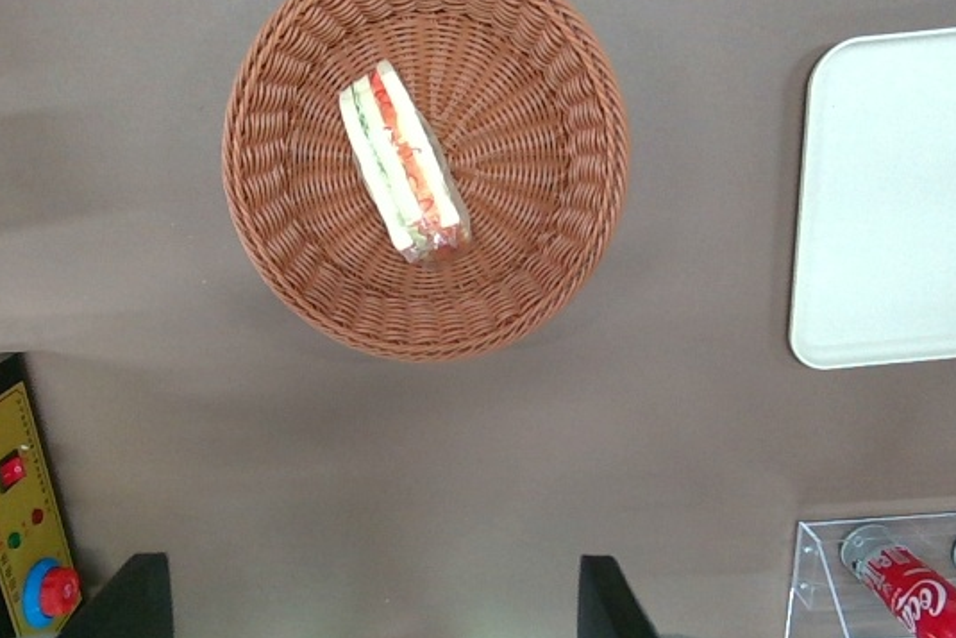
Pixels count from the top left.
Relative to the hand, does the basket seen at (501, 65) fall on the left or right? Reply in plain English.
The answer is right.
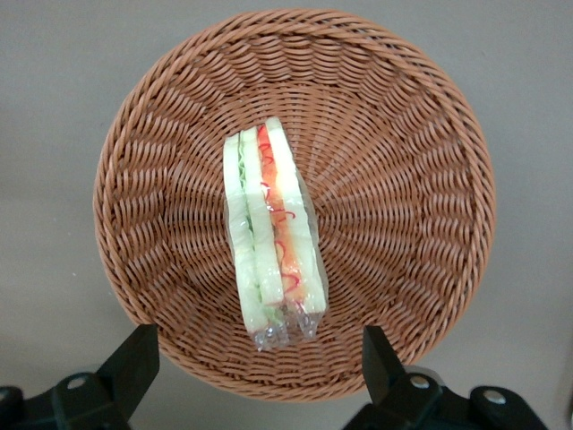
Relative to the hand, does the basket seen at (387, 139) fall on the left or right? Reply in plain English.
The answer is right.
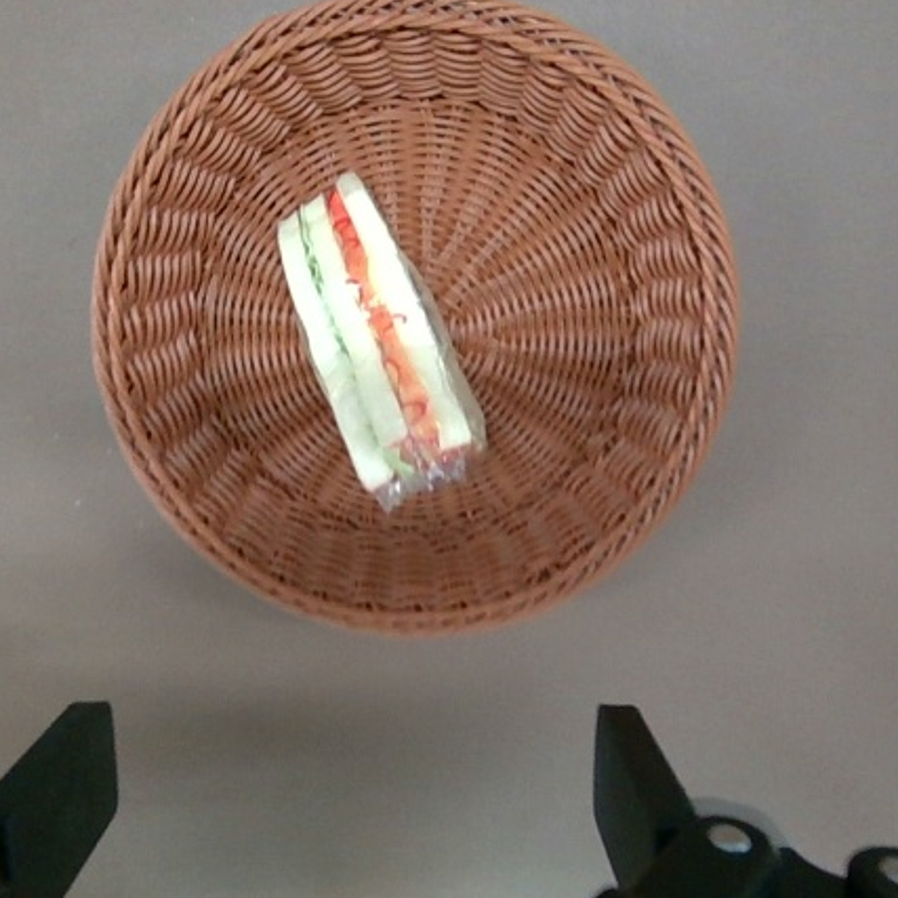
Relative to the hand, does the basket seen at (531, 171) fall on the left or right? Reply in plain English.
The answer is right.
